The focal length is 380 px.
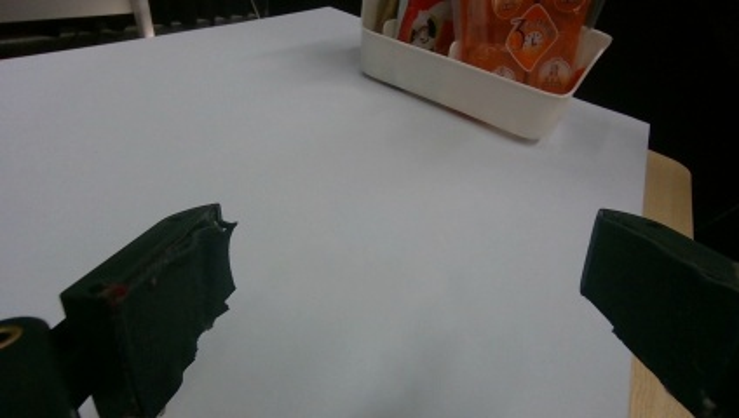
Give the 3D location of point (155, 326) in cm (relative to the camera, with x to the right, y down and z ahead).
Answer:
(-3.6, 2.0, 6.3)

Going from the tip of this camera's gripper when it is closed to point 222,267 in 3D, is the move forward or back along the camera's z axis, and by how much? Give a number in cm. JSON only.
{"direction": "back", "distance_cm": 2.9}

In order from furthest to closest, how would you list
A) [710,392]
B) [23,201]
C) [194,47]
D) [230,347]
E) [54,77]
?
[194,47] → [54,77] → [23,201] → [230,347] → [710,392]

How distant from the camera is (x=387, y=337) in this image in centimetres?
18.2

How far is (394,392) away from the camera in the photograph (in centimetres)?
16.2

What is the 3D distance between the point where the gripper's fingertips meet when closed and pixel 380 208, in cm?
14.2

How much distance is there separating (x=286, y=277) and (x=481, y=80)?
0.260m

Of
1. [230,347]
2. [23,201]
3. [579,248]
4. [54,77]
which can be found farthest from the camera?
[54,77]

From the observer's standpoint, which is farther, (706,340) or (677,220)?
(677,220)

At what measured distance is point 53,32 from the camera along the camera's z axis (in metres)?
1.690

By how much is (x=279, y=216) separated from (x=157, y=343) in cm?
16.9

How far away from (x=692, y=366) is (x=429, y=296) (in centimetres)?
14.2

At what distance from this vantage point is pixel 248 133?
11.62 inches

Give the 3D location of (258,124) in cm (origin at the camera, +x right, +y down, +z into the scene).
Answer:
(-9.0, -6.9, 30.8)

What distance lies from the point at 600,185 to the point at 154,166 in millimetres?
354

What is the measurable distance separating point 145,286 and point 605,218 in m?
0.094

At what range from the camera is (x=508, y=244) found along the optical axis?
0.817 feet

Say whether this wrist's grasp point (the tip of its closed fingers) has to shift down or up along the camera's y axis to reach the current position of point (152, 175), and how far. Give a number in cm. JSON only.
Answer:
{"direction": "up", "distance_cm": 2.9}

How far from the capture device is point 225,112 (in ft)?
1.027

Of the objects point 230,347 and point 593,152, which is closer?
point 230,347

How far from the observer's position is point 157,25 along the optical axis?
2.038 meters

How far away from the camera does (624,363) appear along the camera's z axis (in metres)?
0.194

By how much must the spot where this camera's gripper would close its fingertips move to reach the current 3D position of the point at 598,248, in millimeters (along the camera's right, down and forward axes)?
(44, 2, -26)

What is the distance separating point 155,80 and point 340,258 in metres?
0.252

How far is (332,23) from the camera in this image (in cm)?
55.9

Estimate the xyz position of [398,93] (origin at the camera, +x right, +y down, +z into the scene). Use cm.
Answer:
(3.0, -12.4, 40.4)

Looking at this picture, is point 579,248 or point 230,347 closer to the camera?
point 230,347
